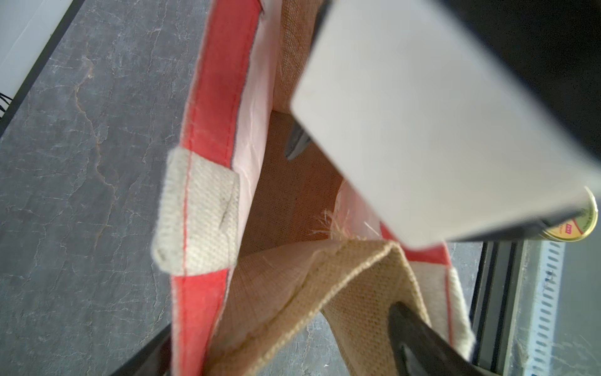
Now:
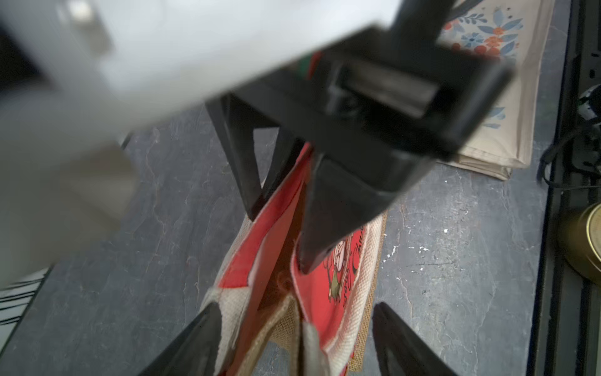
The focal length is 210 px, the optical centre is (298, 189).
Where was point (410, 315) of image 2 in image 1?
hidden
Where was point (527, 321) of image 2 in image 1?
[475, 267]
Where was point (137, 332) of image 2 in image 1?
[91, 318]
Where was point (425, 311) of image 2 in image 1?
hidden
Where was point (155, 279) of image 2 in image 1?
[109, 254]
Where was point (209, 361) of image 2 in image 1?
on the gripper
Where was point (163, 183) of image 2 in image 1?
[108, 135]
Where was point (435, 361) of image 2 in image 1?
on the gripper
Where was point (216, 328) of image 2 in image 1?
on the gripper
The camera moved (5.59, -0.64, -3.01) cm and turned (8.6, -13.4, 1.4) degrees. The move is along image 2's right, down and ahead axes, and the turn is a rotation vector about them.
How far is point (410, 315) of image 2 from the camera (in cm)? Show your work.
In image 1: hidden, so can't triangulate
Depth ≈ 28.2 cm
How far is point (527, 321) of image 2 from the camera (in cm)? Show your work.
In image 1: (475, 267)
Lens distortion: small, but non-square pixels can throw off triangulation
Depth ≈ 26.3 cm
